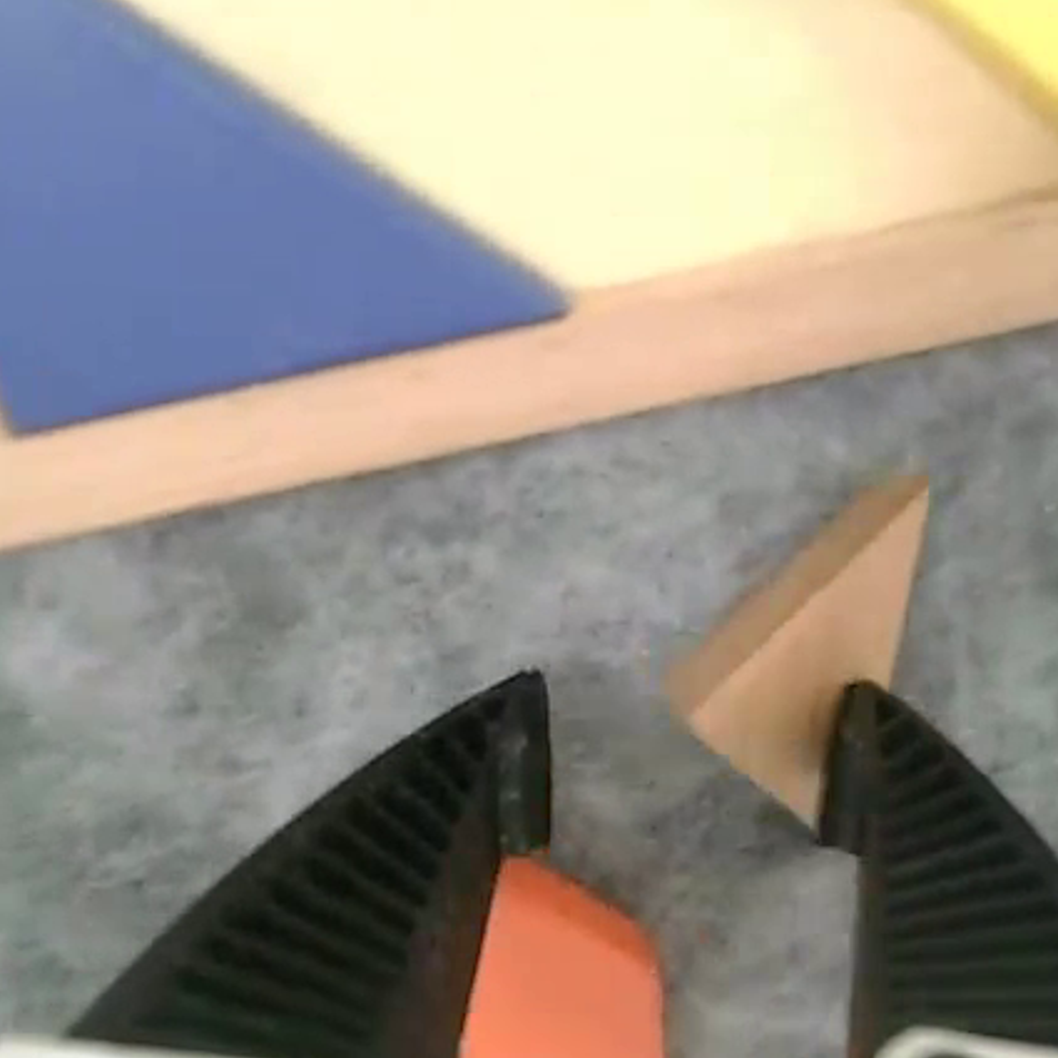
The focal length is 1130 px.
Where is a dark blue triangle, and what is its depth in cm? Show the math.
Location: (140, 187)
Edges: (2, 409), (223, 72)
Span in the image = sqrt((223 - 2)^2 + (409 - 72)^2) = 403 px
Physical span: about 3.4 cm
Depth = focal length * physical span / span in the image = 1130 * 3.4 / 403 = 9.5 cm
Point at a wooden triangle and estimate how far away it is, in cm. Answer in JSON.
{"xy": [810, 648], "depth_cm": 11.9}
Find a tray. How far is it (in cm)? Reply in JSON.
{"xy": [563, 374], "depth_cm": 10.4}
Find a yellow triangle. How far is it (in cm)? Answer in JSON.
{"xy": [1034, 13], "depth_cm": 9.3}
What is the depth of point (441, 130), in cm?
9.8
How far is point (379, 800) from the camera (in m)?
0.10
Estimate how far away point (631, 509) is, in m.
0.12
